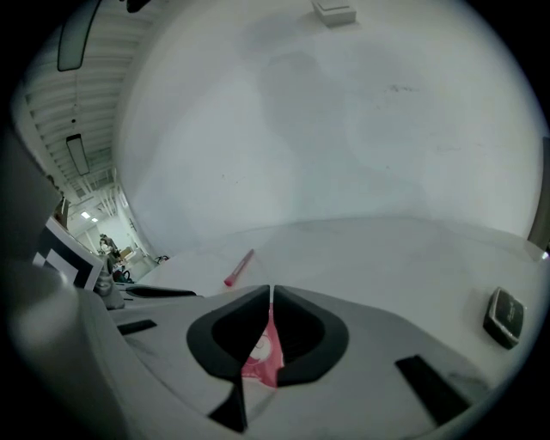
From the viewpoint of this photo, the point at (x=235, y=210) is 18.9 in away.
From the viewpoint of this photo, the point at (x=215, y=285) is 9.8 in away.
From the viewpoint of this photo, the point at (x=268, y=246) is 13.0 in away.
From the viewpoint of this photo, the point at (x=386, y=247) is 7.6 in away.
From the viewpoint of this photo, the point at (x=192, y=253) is 16.6 in away.
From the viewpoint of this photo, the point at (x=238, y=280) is 9.7 in away.
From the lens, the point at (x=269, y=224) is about 17.4 in away.
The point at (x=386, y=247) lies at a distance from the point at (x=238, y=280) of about 11.7 in.
